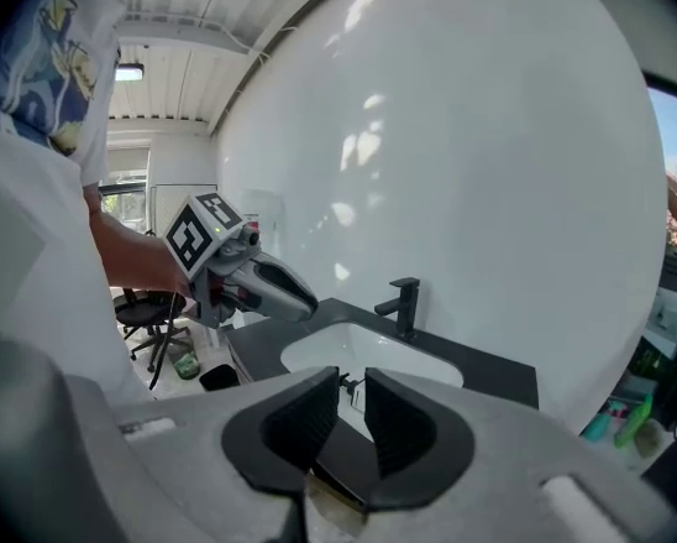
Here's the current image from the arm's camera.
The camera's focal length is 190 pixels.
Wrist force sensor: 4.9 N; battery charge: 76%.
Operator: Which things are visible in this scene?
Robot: A sink, a black faucet, a dark countertop, an office chair, a ceiling light, a person and gripper devices are visible.
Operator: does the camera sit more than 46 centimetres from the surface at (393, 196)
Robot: Yes
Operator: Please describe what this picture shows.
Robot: A wide-angle view past a gripper's black fingers shows a person in a white shirt holding another device bearing black-and-white markers beside a sink with a black faucet, set against a white wall.
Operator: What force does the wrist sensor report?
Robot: The wrist sensor reports a force of 4.9 N.
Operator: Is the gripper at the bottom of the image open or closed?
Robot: Slightly open.
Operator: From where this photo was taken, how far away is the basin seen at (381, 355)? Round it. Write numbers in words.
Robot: Fifty-five centimetres
